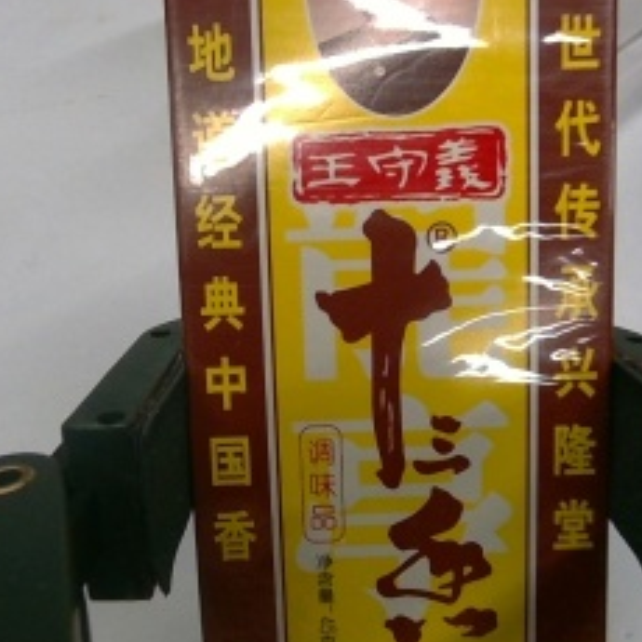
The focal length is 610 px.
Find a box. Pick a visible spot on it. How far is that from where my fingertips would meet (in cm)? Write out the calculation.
Where the fingertips would meet: at (384, 367), depth ≈ 11.4 cm
Box: at (394, 118), depth ≈ 7.3 cm
Forward = object depth − fingertip depth = 7.3 − 11.4 = -4.1 cm
Right of the fingertips ≈ -0.2 cm
Down from the fingertips ≈ -3.2 cm
Total distance = √(forward² + right² + down²) = √((-4.1)² + (-0.2)² + (-3.2)²) = 5.2 cm
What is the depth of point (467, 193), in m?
0.073
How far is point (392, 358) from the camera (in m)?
0.075
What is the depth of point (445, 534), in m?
0.077
